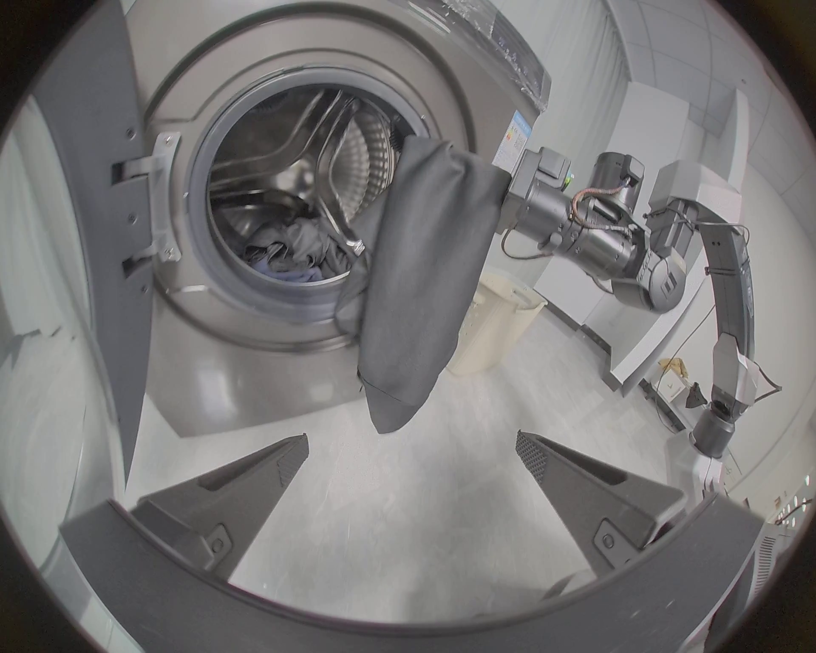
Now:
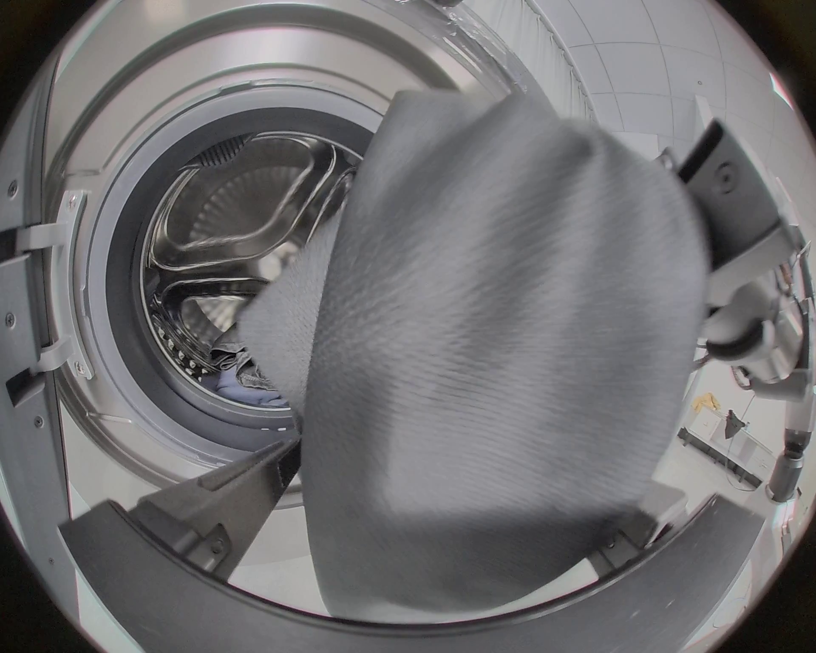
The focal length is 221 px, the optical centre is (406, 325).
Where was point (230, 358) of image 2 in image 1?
[260, 252]
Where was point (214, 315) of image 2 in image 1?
[235, 221]
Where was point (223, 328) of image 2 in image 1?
[244, 230]
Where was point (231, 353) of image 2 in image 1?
[262, 247]
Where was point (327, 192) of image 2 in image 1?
[336, 114]
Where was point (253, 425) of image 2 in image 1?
[286, 293]
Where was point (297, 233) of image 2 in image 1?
[309, 151]
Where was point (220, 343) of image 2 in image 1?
[254, 240]
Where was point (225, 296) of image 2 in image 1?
[248, 205]
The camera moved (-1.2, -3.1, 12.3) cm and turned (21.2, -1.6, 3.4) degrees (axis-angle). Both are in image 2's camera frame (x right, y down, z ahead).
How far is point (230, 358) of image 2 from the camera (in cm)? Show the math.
Same point in image 1: (260, 252)
Lens distortion: too large to triangulate
Estimated depth ~ 26.0 cm
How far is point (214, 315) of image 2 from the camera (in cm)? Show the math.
Same point in image 1: (235, 221)
Lens distortion: too large to triangulate
Estimated depth ~ 34.9 cm
